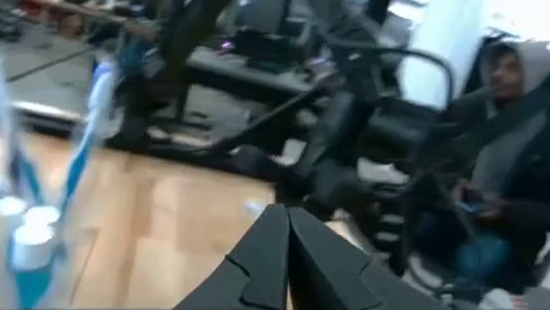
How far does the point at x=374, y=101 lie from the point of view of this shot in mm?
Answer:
439
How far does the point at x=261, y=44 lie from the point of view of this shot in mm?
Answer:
1086
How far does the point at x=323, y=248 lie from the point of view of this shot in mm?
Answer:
81
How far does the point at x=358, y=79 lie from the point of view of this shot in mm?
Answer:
441
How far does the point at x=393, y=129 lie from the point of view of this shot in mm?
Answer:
438
